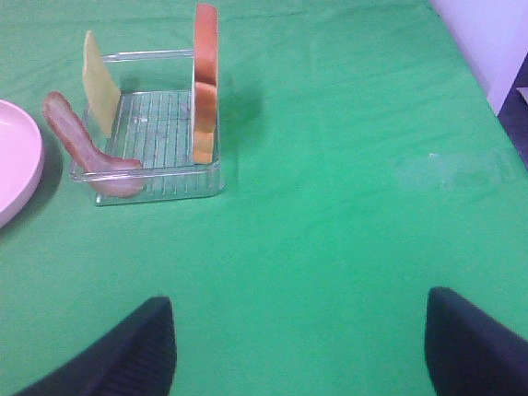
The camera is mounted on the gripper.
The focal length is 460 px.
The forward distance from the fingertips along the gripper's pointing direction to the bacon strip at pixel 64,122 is 30.7cm.
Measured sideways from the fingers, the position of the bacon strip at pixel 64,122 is 19.4cm left.
